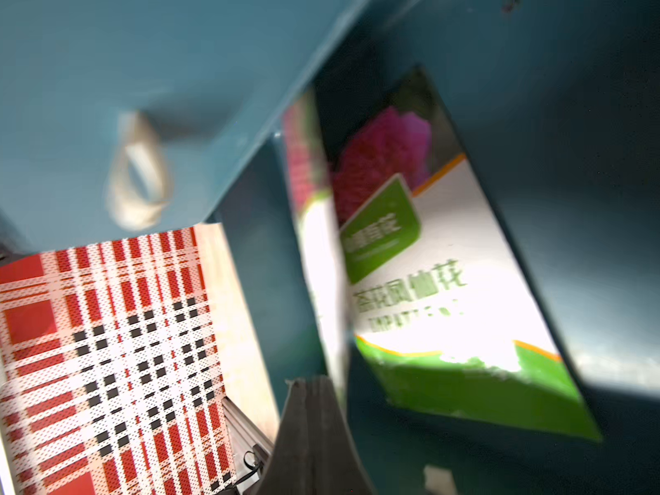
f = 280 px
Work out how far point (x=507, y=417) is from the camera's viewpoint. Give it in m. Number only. 0.141
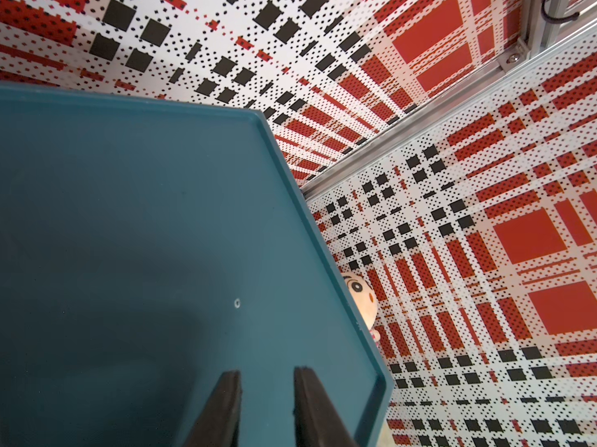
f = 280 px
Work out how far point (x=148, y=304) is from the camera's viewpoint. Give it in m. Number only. 0.086
